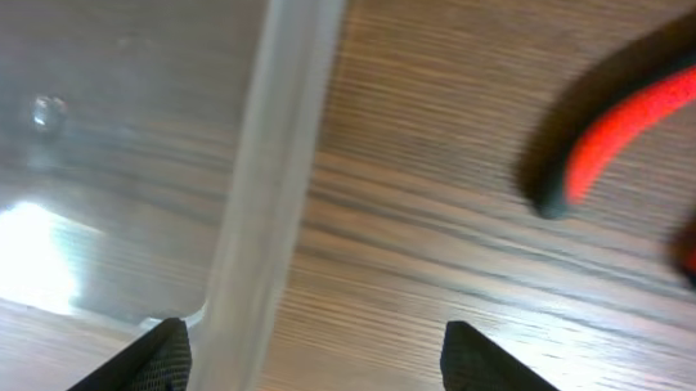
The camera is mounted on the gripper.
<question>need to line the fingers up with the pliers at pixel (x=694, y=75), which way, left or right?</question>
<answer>right</answer>
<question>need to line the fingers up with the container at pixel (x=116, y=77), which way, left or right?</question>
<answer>left</answer>
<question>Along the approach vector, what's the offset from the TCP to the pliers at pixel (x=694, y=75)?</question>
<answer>about 4.6 centimeters</answer>
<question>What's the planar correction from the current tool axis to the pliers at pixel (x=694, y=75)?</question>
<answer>right: 10.6 centimeters, up: 5.2 centimeters</answer>
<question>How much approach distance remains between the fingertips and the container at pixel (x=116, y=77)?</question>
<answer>about 7.5 centimeters</answer>
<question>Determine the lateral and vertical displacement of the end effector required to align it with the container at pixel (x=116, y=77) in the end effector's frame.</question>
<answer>left: 6.8 centimeters, up: 4.6 centimeters</answer>
